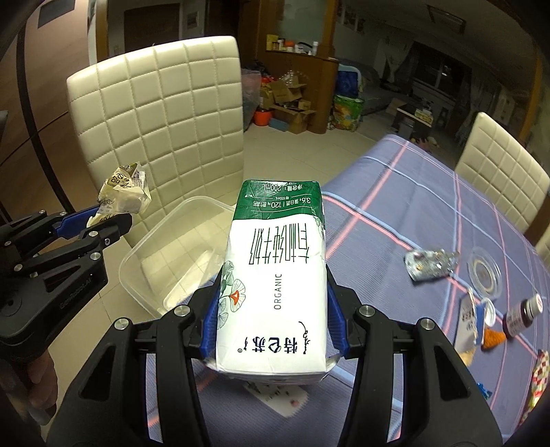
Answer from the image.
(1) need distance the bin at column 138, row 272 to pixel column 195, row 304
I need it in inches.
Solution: approx. 14.6in
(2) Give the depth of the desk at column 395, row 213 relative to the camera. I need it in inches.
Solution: approx. 10.0in
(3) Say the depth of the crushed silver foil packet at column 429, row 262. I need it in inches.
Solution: approx. 6.8in
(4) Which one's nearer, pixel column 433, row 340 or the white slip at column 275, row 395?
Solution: pixel column 433, row 340
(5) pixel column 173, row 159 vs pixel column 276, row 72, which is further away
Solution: pixel column 276, row 72
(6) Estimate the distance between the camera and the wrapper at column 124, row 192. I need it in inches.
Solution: approx. 4.9in
